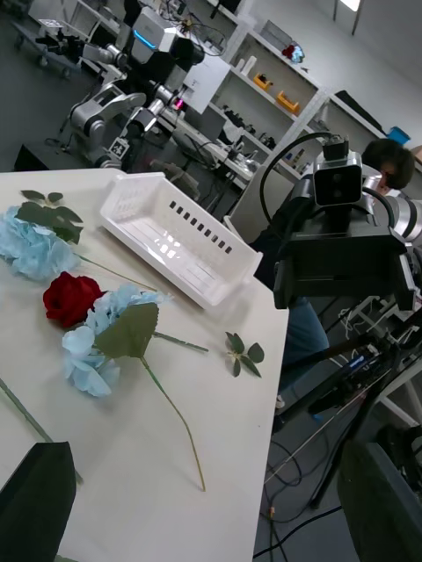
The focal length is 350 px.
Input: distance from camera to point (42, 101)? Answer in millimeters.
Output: approximately 3374 mm
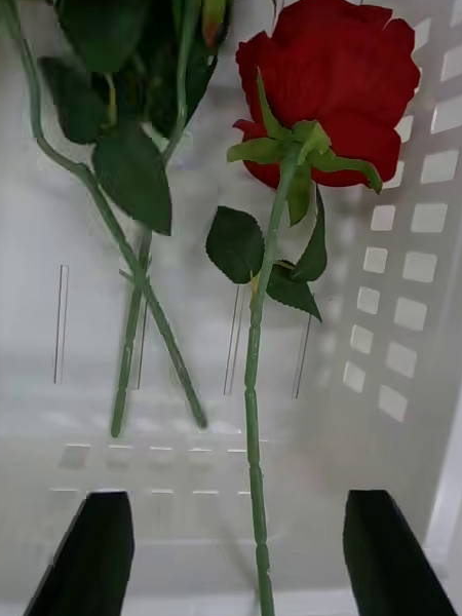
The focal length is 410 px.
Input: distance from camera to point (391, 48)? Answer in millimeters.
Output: approximately 170 mm
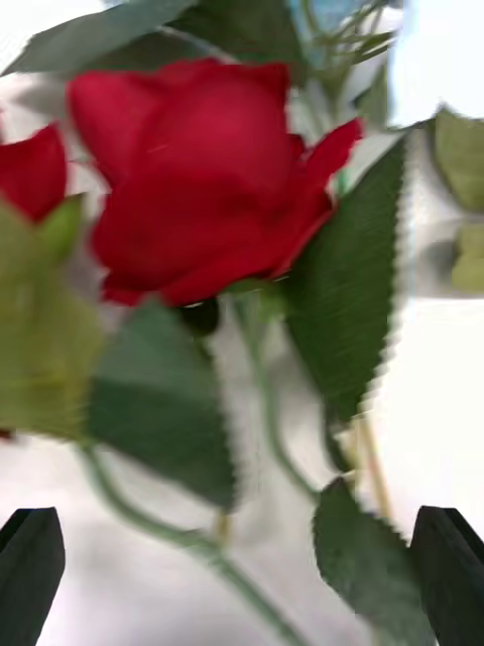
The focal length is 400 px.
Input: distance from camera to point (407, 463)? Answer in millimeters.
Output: approximately 168 mm
